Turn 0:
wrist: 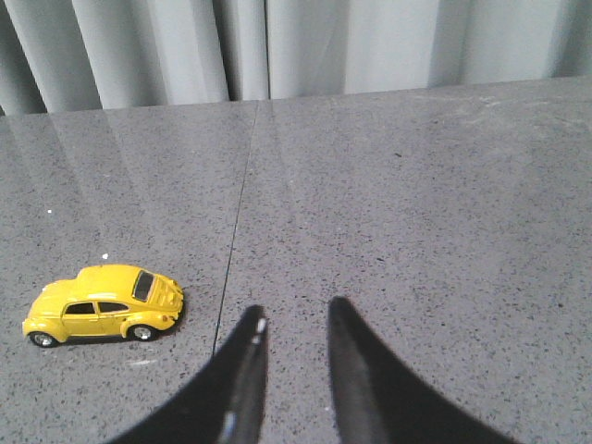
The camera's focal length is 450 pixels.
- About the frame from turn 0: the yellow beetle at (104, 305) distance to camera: 30 cm
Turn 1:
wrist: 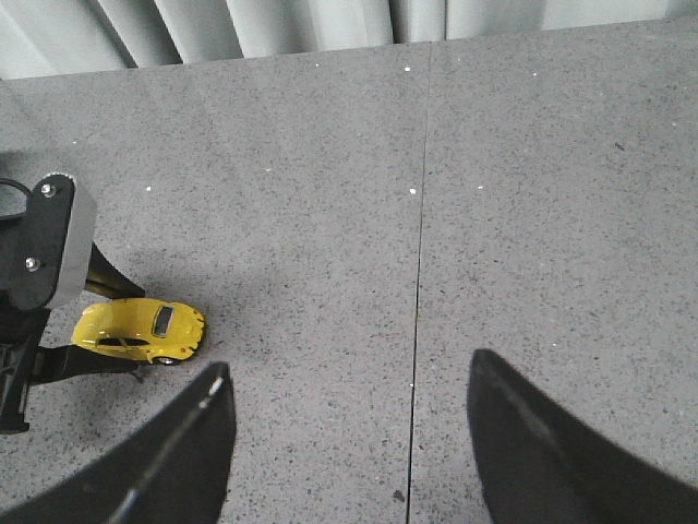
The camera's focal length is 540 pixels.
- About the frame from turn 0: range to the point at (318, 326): 31 cm
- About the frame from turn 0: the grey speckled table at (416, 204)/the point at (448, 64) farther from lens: the point at (448, 64)
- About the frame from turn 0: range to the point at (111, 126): 61 cm
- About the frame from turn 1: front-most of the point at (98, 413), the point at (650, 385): the point at (650, 385)
